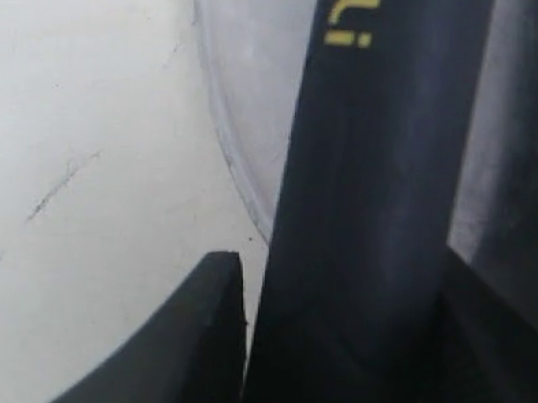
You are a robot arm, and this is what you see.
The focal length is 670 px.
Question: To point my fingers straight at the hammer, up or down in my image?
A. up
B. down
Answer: A

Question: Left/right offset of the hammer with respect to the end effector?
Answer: Right by 0.5 centimetres

